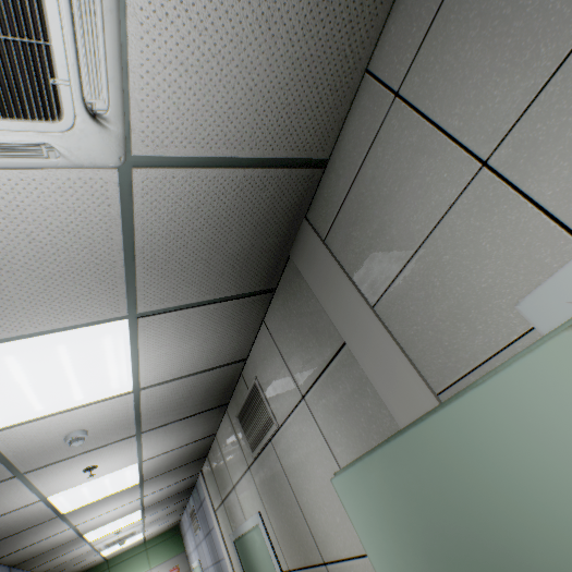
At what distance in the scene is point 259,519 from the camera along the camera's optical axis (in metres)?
3.67

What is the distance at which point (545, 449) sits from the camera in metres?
1.03

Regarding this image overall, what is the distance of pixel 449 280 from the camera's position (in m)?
1.36

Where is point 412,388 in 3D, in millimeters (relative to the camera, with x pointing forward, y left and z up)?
(1567, -568, -465)

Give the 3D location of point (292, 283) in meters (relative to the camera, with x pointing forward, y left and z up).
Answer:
(2.36, -0.04, 0.01)

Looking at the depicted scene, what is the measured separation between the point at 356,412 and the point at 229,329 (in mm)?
1154

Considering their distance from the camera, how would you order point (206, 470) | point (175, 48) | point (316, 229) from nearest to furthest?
1. point (175, 48)
2. point (316, 229)
3. point (206, 470)

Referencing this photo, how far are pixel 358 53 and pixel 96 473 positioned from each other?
449 centimetres

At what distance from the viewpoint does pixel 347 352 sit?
6.48 ft

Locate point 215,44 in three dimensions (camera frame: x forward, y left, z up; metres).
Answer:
(1.19, 0.24, 0.80)

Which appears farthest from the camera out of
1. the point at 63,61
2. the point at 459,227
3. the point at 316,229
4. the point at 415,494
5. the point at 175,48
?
the point at 316,229

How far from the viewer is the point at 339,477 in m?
1.81

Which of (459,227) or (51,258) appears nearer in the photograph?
(459,227)

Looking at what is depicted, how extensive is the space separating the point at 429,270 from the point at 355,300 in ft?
1.49

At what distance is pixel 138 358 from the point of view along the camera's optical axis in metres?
2.43

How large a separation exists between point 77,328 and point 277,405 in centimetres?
165

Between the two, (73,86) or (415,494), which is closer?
(73,86)

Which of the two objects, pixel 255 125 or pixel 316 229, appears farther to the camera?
pixel 316 229

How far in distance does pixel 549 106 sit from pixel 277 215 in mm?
1227

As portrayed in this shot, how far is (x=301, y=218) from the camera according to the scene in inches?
81.5

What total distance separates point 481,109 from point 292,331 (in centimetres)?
168

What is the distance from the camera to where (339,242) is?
1877mm

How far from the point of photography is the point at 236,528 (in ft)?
14.9
